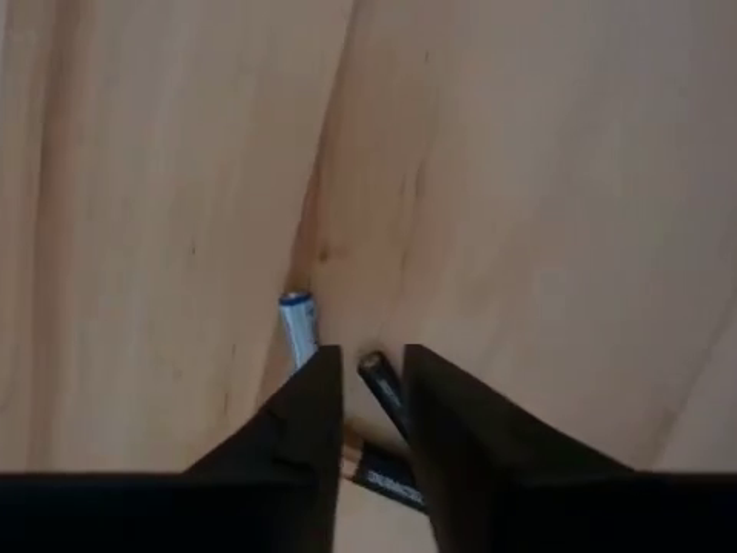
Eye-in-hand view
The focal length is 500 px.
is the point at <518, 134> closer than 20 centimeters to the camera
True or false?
true
